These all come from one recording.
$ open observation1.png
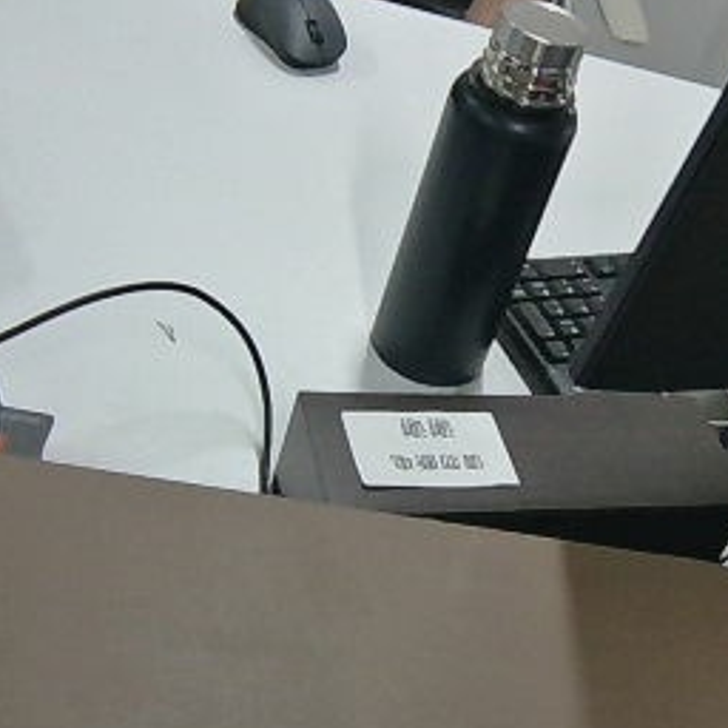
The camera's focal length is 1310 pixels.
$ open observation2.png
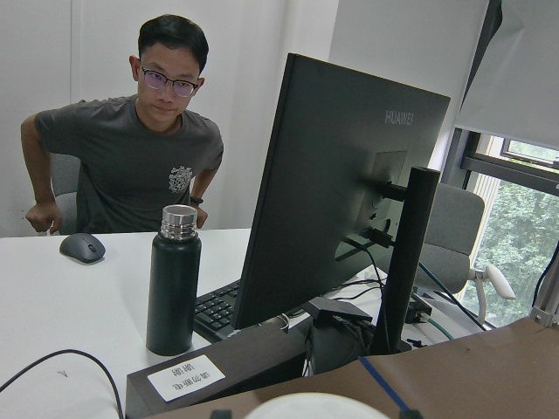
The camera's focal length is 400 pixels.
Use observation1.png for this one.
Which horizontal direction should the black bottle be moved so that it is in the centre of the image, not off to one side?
Left

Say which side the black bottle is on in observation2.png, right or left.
Left

